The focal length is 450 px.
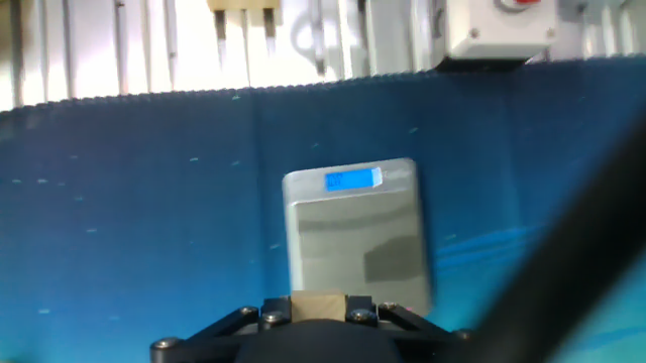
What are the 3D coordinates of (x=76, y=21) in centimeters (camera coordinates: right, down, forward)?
(-21.1, -13.2, 38.7)

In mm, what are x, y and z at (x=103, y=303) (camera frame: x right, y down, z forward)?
(-181, 102, 372)

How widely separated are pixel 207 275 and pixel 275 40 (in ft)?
0.691

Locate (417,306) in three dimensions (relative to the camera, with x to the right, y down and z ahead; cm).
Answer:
(7.7, 10.8, 38.4)

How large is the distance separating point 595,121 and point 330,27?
256 mm

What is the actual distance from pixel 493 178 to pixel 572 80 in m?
0.121

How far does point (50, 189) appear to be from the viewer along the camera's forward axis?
37.5 cm

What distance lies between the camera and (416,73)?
0.407 m

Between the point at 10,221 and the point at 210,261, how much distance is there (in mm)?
164

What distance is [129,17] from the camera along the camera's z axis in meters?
0.392

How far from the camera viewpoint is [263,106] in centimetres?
39.4

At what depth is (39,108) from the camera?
1.240ft

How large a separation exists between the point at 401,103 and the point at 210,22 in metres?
0.181

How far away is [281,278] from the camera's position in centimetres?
38.3

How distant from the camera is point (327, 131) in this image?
395mm

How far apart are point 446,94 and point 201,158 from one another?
222mm

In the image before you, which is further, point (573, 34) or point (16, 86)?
point (573, 34)

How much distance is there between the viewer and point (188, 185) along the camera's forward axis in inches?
15.07

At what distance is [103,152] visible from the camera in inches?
14.97

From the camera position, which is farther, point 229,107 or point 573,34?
point 573,34
